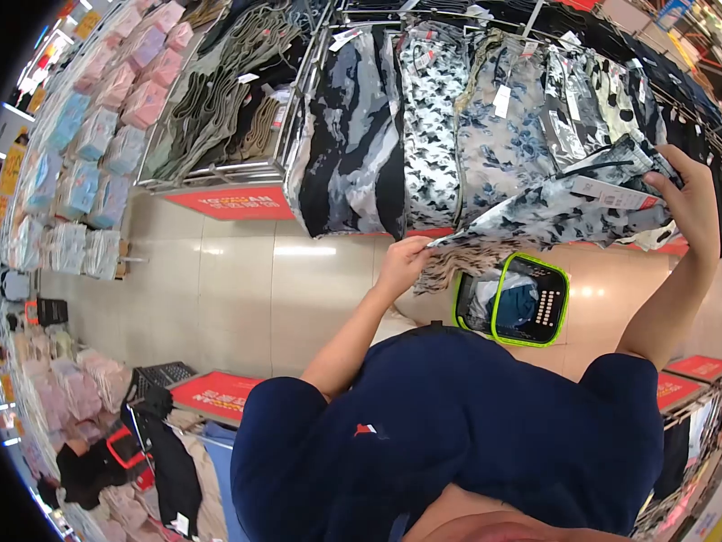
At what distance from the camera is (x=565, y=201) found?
9.96 inches

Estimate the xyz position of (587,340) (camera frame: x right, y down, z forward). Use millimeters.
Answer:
(1521, 484, 1384)

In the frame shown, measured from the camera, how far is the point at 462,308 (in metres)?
1.061

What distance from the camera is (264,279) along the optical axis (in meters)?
1.672

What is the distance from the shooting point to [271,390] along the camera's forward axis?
329mm

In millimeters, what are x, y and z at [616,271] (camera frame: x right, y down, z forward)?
(1722, -2, 1292)

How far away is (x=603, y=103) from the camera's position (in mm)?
608

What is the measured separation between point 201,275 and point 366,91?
5.475 ft

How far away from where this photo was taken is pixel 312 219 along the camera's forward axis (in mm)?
782

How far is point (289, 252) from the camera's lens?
65.66 inches

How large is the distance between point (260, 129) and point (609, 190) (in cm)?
91.0

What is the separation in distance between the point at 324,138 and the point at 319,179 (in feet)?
0.492

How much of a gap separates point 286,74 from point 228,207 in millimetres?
656

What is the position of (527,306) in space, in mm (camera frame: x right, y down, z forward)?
(869, 188, 1262)

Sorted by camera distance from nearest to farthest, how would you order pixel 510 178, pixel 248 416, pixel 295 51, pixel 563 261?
pixel 248 416
pixel 510 178
pixel 295 51
pixel 563 261

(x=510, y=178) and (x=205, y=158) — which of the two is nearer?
(x=510, y=178)

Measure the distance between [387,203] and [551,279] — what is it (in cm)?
102.6

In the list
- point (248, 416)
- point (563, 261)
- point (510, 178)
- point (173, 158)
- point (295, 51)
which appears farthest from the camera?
point (563, 261)

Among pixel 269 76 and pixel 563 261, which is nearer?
pixel 269 76

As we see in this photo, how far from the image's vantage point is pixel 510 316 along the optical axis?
1.299 meters

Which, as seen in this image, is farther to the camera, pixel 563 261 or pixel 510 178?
pixel 563 261

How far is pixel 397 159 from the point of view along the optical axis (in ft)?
2.160

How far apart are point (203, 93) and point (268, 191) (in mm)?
528
